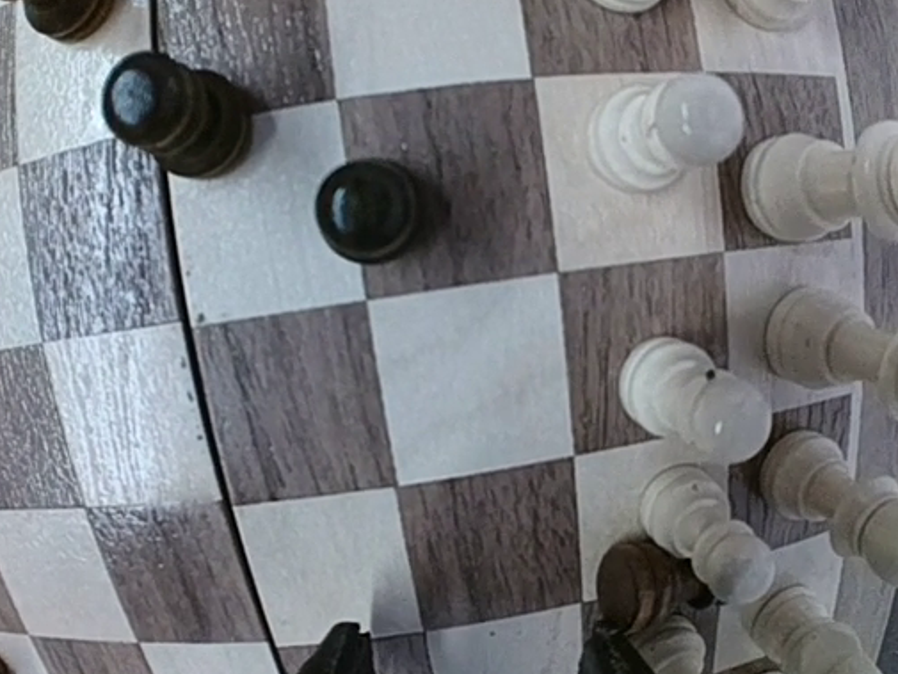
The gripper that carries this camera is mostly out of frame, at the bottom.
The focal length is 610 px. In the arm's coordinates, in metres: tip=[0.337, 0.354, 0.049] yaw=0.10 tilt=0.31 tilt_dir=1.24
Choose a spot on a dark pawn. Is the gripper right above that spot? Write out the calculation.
Dark pawn: at (185, 116)
Where the gripper would land: (469, 619)
Error right in the image ≈ -0.034 m
Error up in the image ≈ 0.083 m
Image right, in the arm's axes = (cos(yaw), sin(yaw)) = (cos(0.10), sin(0.10)) = (0.995, 0.100)
Image up, in the arm's axes = (-sin(yaw), cos(yaw)) = (-0.100, 0.995)
Move = error right × image right + error up × image up = -0.034 × (0.995, 0.100) + 0.083 × (-0.100, 0.995) = (-0.042, 0.079) m
Target = tip + move = (0.337, 0.354) + (-0.042, 0.079) = (0.295, 0.433) m
Distance to move = √((-0.042)² + 0.079²) = 0.089 m
Lined up (within 0.02 m)? 0.089 ≥ 0.02, so no
